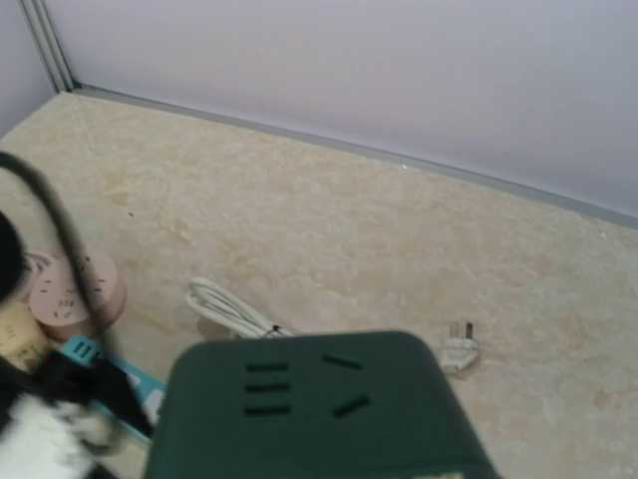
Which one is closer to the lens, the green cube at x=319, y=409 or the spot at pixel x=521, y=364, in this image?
the green cube at x=319, y=409

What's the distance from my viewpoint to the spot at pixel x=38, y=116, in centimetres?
about 81.5 centimetres

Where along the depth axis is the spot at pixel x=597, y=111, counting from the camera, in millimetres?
about 508 millimetres

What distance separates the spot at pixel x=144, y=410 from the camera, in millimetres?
about 286 millimetres

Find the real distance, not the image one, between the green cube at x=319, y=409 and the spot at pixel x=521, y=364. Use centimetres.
about 41.5 centimetres

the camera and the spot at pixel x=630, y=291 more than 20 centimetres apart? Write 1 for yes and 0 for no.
1

